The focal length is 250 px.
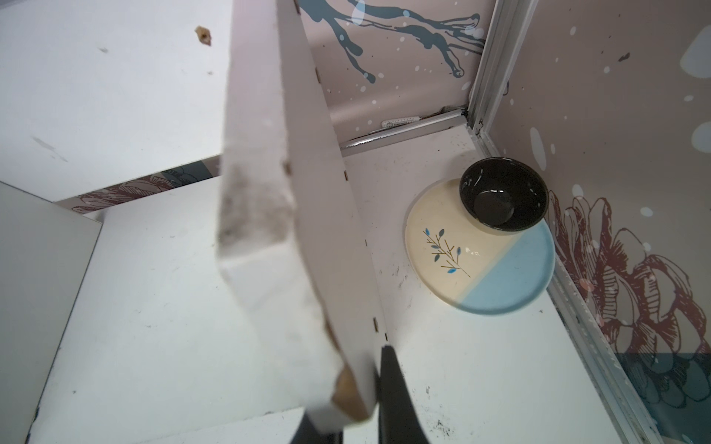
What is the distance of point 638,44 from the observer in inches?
9.36

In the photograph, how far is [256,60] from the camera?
0.208ft

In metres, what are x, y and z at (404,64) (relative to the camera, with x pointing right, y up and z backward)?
(0.089, 0.262, -0.451)

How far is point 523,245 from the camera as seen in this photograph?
0.370 metres

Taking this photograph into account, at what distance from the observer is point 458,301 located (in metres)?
0.355

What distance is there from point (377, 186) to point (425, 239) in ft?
0.422

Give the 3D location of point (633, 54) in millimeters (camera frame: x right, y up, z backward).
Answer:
(273, 152, -244)

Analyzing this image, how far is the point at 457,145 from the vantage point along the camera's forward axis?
18.59 inches

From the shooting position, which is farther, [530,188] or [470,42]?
[470,42]

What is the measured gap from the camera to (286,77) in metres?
0.063

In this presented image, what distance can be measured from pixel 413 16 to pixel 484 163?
0.243 m

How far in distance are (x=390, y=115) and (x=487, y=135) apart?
7.95 inches

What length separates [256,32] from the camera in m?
0.068

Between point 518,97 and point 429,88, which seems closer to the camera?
point 518,97

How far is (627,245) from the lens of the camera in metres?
0.294

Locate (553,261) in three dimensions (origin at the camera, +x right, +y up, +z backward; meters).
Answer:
(0.278, -0.055, -0.350)

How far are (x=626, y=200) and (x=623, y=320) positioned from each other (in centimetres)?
15.3

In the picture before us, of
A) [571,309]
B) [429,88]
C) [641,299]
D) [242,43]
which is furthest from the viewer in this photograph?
[429,88]

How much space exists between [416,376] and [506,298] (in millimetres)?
159

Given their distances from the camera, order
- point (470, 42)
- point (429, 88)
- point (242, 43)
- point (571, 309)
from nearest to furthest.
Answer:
point (242, 43) < point (571, 309) < point (470, 42) < point (429, 88)

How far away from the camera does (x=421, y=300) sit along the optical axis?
36.7 cm

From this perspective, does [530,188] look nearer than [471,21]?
Yes
